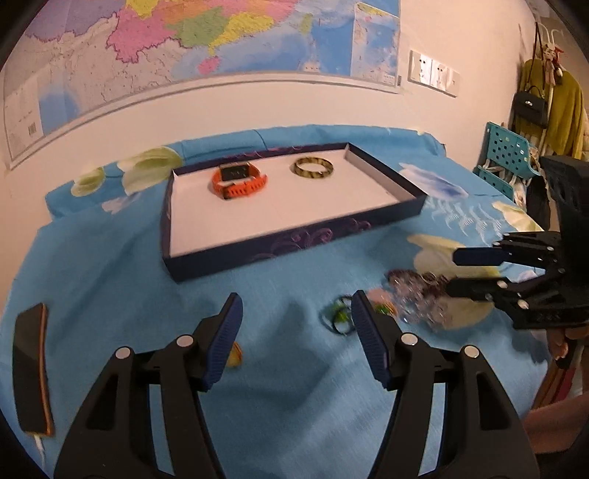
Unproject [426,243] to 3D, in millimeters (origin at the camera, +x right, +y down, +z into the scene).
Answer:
(147, 7, 226)

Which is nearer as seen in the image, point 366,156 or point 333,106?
point 366,156

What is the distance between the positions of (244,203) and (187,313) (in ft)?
0.491

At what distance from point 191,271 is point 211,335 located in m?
0.108

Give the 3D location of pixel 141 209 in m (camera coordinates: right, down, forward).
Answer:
(-0.206, -0.038, 0.251)

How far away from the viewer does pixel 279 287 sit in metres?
0.179

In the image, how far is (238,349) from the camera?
13.2 centimetres

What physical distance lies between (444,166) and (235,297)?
535 millimetres

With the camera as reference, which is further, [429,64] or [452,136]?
[452,136]

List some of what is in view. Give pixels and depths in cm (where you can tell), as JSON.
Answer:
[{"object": "mottled bangle", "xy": [313, 168]}, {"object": "dark blue tray", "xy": [294, 241], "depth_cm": 20.0}, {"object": "dark phone", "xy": [31, 368]}, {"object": "orange watch", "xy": [238, 181]}, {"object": "teal crate", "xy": [507, 158]}, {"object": "green-black ring", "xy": [340, 318]}]

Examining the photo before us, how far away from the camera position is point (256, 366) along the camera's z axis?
0.421 ft

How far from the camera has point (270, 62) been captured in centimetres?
30.7

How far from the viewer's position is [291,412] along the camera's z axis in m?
0.106

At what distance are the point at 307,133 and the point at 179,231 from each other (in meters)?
0.306

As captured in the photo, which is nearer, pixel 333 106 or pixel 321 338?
pixel 321 338

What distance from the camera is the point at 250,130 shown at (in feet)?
1.224

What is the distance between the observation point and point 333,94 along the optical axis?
0.388 metres

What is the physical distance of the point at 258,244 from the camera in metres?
0.184
